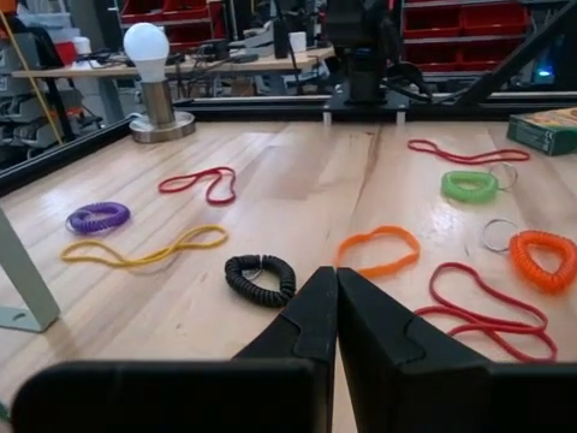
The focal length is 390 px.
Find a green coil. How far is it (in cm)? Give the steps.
Pixel: (479, 194)
Edges: (441, 187), (498, 187)
Apparent span = 498 - 441 = 57 px
Real span ≈ 4.8 cm
Distance from the camera = focal length × real span / apparent span = 390 × 4.8 / 57 = 32.8 cm
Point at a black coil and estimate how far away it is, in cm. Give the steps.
Pixel: (267, 298)
Edges: (227, 281), (295, 281)
Apparent span = 295 - 227 = 68 px
Real span ≈ 4.3 cm
Distance from the camera = focal length × real span / apparent span = 390 × 4.3 / 68 = 24.7 cm
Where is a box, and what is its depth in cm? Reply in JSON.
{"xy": [566, 131], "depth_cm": 40.6}
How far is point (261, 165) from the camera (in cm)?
45.4
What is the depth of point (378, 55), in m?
0.54
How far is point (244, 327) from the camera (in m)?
0.22
